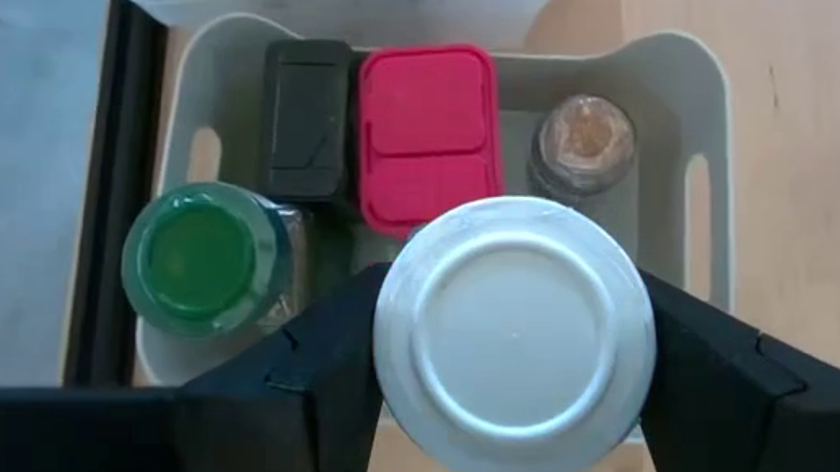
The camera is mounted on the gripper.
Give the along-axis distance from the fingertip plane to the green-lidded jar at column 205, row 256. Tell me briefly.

3.4 cm along the approach axis.

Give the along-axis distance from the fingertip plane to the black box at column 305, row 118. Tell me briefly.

8.1 cm along the approach axis.

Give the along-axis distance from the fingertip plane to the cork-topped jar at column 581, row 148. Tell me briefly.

9.7 cm along the approach axis.

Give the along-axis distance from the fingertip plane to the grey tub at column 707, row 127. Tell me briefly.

8.8 cm along the approach axis.

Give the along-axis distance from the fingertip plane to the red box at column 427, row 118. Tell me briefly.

7.9 cm along the approach axis.

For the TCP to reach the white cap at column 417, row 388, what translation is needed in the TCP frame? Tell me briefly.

Should be 1.5 cm to the left, 0.0 cm down and 3.0 cm back.

